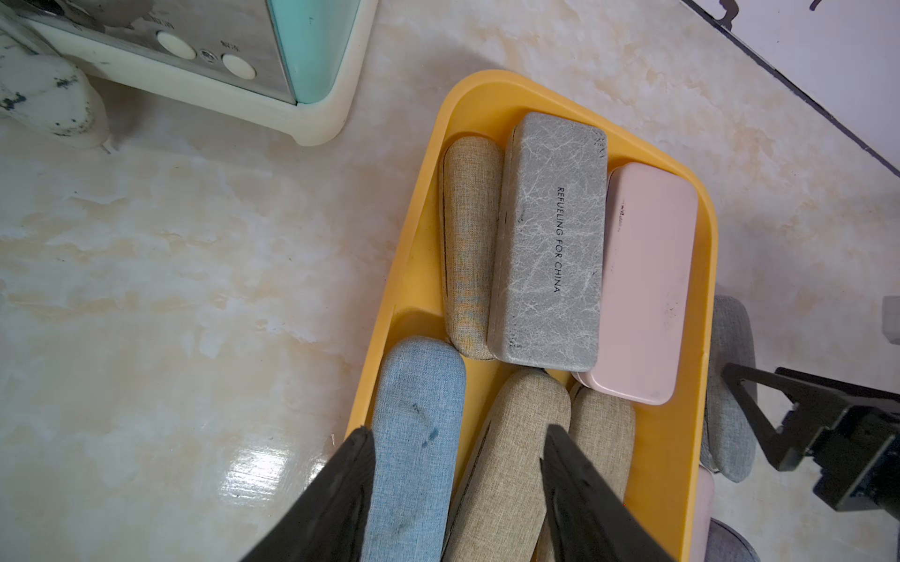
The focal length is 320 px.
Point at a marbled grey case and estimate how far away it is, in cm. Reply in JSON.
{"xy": [548, 262], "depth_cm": 20.2}
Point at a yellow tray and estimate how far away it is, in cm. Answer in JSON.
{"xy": [485, 104], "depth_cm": 21.6}
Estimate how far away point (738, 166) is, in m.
0.38
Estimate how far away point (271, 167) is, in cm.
22.0
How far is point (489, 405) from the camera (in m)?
0.25
